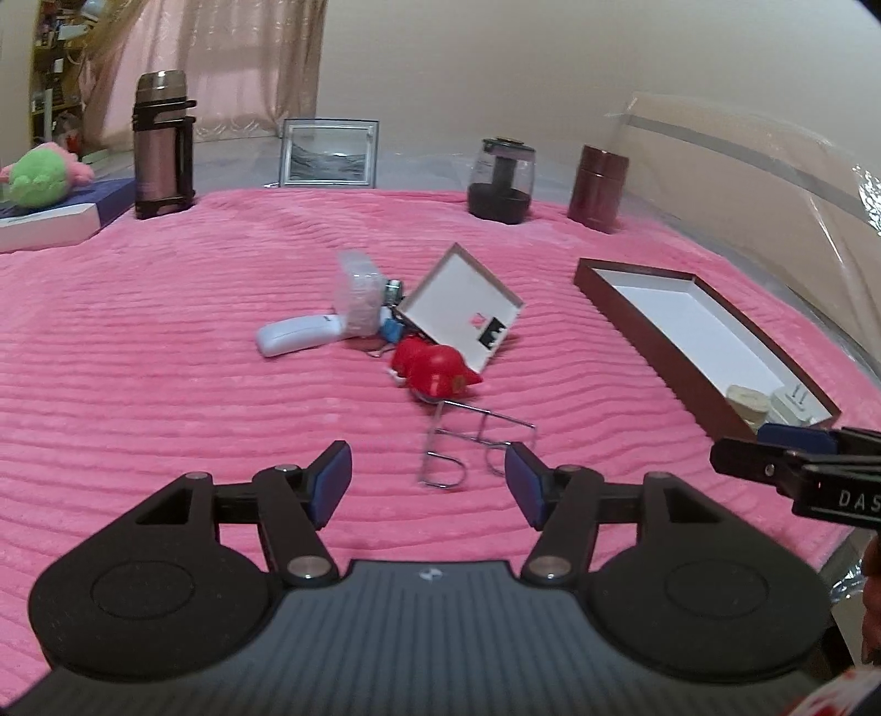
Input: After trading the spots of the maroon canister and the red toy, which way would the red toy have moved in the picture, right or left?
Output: right
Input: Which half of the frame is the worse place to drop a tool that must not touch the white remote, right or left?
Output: left
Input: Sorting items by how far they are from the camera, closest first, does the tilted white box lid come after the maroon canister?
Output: no
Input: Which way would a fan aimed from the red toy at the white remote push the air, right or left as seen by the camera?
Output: left
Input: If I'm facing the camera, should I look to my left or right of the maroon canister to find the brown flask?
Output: right
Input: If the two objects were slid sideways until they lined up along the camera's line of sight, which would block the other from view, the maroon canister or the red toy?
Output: the red toy
